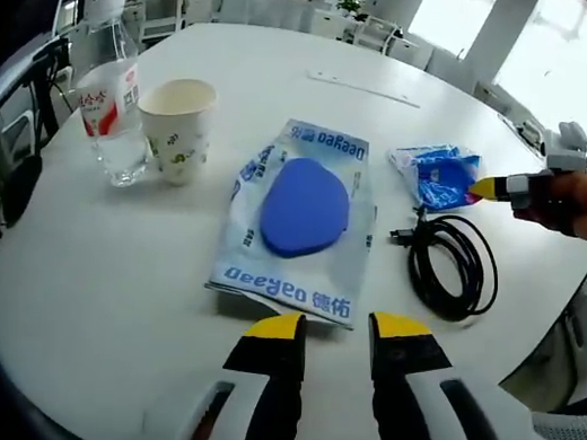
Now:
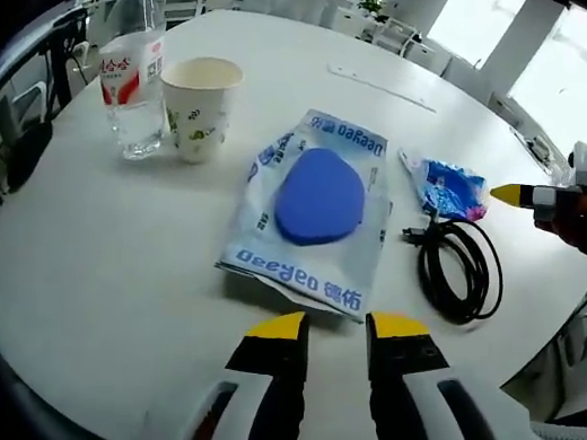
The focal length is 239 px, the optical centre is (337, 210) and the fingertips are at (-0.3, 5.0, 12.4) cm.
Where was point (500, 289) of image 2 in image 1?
[495, 281]
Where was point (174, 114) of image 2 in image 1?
[154, 140]
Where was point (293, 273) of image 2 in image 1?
[280, 286]
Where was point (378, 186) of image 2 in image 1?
[362, 191]
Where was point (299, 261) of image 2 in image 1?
[286, 274]
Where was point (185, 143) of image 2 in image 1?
[168, 167]
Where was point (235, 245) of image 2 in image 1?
[223, 263]
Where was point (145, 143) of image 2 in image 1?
[131, 170]
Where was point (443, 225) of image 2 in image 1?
[431, 223]
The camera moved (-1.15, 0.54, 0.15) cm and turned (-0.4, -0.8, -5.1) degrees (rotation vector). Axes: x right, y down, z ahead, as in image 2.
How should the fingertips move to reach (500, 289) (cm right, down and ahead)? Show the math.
In image 1: (495, 281)
Lens distortion: too large to triangulate
Depth by eye ≈ 20.4 cm
Right of the camera ≈ 17.6 cm
Down from the camera ≈ 8.6 cm
Offset = (right, down, depth) - fingertips = (17.6, 8.6, 20.4) - (-0.3, 5.0, 12.4) = (17.9, 3.6, 8.0) cm
Would closing now pinch that exact spot? no
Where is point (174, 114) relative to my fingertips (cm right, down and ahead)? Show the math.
In image 1: (154, 140)
Lens distortion: too large to triangulate
Depth by eye ≈ 14.2 cm
Right of the camera ≈ -12.6 cm
Down from the camera ≈ -7.4 cm
Offset = (right, down, depth) - fingertips = (-12.6, -7.4, 14.2) - (-0.3, 5.0, 12.4) = (-12.3, -12.4, 1.8) cm
Would closing now pinch that exact spot? no
